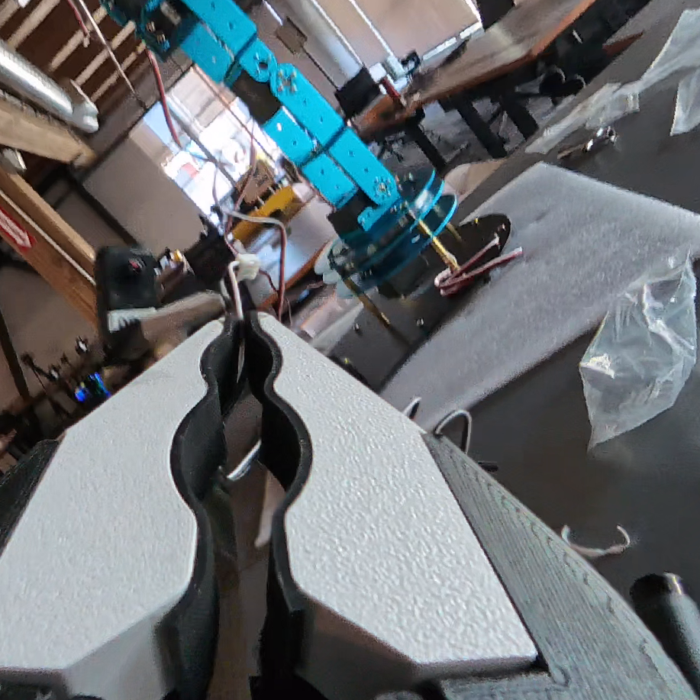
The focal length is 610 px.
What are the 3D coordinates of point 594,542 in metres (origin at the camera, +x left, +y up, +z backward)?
(-0.087, -0.073, -0.245)

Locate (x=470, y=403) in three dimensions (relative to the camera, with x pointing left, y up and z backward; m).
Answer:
(-0.063, -0.032, -0.363)

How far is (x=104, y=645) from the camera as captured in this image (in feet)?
0.200

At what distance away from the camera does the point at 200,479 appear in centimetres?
10.3

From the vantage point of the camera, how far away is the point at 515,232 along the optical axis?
50.6cm

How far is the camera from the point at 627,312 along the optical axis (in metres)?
0.294

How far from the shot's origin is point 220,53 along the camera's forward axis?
1.513ft

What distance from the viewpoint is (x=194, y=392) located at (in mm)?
102

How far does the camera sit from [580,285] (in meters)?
0.382

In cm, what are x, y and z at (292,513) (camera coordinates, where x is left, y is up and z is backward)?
(0.9, -2.2, -8.1)

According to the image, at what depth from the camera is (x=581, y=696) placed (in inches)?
2.55

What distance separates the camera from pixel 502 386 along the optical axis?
36.3cm
